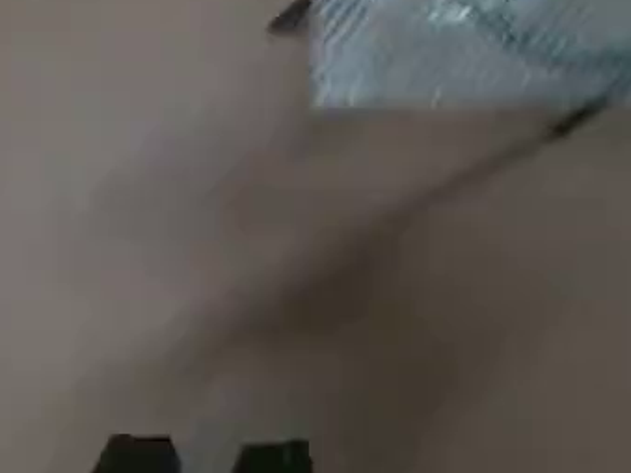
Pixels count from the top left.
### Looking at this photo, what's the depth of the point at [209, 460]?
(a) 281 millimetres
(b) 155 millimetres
(a)

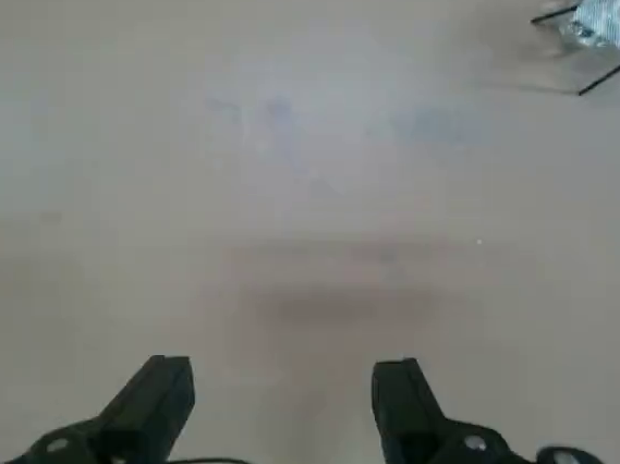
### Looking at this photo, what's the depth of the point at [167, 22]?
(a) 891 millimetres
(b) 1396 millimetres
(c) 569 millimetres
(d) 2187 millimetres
(c)

